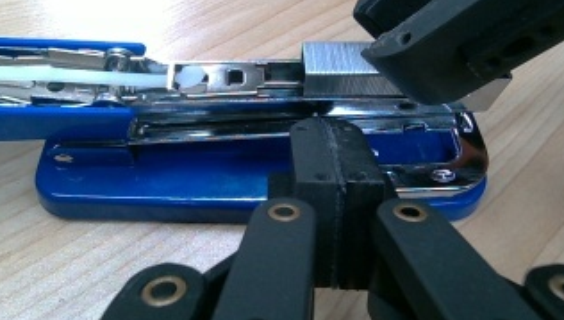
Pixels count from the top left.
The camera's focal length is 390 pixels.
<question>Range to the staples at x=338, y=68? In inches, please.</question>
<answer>About 3.5 inches</answer>
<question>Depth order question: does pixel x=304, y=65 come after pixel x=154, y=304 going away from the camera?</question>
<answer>Yep</answer>
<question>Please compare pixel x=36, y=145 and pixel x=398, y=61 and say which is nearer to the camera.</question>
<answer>Pixel x=398, y=61</answer>
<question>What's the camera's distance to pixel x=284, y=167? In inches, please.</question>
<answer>About 4.4 inches</answer>
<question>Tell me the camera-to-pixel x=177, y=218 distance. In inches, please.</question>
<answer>About 4.4 inches</answer>
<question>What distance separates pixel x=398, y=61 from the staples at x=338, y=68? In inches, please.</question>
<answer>About 0.6 inches</answer>
